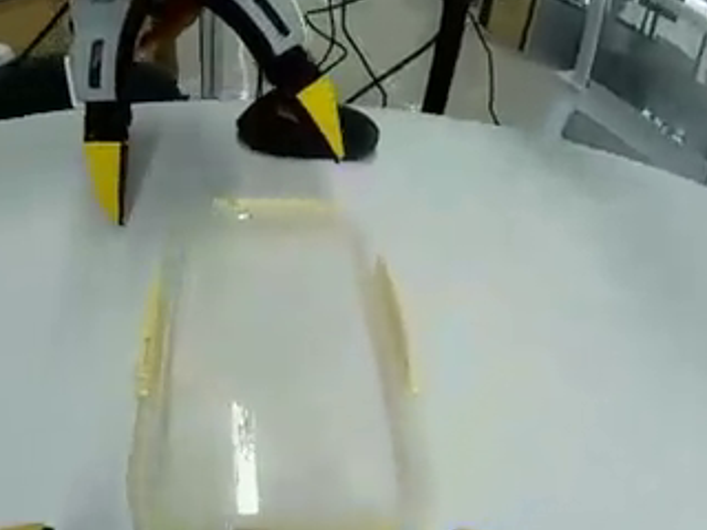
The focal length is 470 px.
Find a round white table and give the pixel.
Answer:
[681,385]

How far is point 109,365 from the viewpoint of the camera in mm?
174

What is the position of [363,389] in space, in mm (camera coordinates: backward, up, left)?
(-192, -52, -5)

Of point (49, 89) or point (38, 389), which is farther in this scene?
point (49, 89)

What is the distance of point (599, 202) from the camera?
0.381 metres

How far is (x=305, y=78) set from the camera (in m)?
0.227

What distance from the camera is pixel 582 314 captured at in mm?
262

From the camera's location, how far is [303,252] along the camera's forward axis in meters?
0.248

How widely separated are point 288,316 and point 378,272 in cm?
5.9

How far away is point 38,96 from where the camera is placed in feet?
1.808

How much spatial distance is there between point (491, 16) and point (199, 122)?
4608 mm

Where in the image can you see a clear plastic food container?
[261, 389]

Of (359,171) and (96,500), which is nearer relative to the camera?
(96,500)

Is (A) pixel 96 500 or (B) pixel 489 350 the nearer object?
(A) pixel 96 500

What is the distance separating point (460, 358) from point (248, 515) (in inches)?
4.80

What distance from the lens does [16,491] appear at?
12.3 cm

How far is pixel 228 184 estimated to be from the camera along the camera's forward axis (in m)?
0.284

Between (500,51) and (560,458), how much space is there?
4106 millimetres

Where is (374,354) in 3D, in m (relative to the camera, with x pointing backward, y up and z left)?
(-0.208, -0.040, -0.010)
